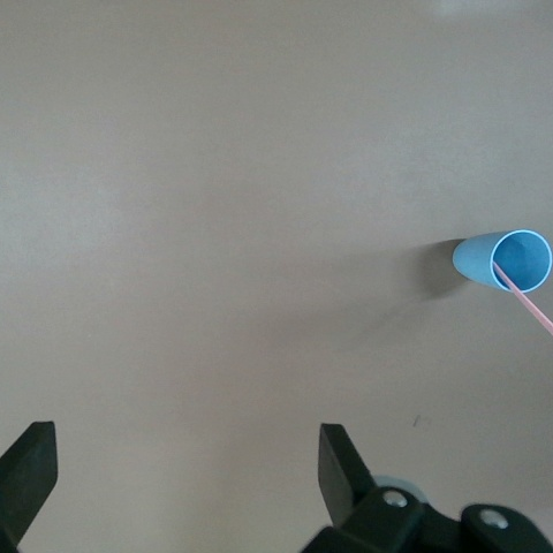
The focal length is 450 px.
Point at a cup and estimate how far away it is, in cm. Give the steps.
Location: (506, 259)
Edge pixels: (502, 232), (502, 289)
Size in the image = 289 − 232 = 57 px
Physical size ≈ 7.0 cm
Distance = focal length × physical size ÷ size in the image = 450 × 7.0 ÷ 57 = 55.3 cm
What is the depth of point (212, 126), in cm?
60.7
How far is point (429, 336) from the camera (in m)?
0.653
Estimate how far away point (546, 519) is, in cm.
69.1
